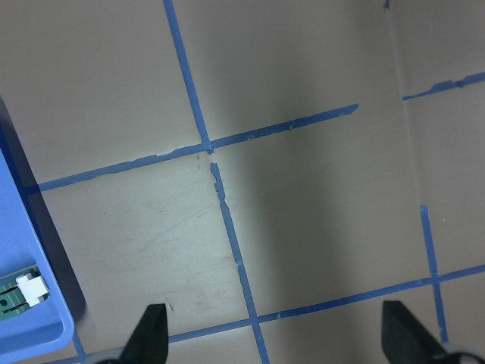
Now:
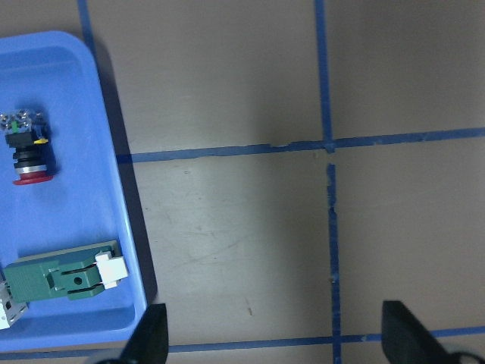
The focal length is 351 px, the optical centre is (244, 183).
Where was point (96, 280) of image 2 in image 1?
[20, 300]
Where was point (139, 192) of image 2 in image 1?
[51, 217]
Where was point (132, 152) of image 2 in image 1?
[38, 182]
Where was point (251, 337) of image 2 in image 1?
[179, 331]
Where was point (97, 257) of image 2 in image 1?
[18, 279]
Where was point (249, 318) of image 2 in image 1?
[173, 314]
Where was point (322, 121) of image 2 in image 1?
[196, 127]
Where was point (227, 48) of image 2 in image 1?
[100, 78]
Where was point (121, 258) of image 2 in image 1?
[39, 278]
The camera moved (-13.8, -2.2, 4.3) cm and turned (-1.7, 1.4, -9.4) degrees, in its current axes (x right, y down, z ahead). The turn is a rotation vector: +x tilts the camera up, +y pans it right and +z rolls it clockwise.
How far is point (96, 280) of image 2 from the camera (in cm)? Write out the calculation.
In image 1: (20, 300)
Lens distortion: small
With the camera's turn undone = (20, 300) rotated by (1.7, -1.4, 9.4) degrees = (-6, 251)
Disparity in x = -6 - 96 = -102 px
Pixels from centre = -6 - 244 = -250 px
Depth = (focal length * move right - pixels from centre * move ahead) / disparity = (351 * (-13.8) - (-250) * 4.3) / (-102) = (-4843.8 - (-1075)) / (-102) = -3768.8 / (-102) = 36.9 cm
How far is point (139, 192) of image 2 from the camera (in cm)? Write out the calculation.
In image 1: (51, 217)
Lens distortion: small
With the camera's turn undone = (51, 217) rotated by (1.7, -1.4, 9.4) degrees = (38, 174)
Disparity in x = 38 - 139 = -101 px
Pixels from centre = 38 - 244 = -206 px
Depth = (focal length * move right - pixels from centre * move ahead) / disparity = (351 * (-13.8) - (-206) * 4.3) / (-101) = (-4843.8 - (-885.8)) / (-101) = -3958 / (-101) = 39.2 cm
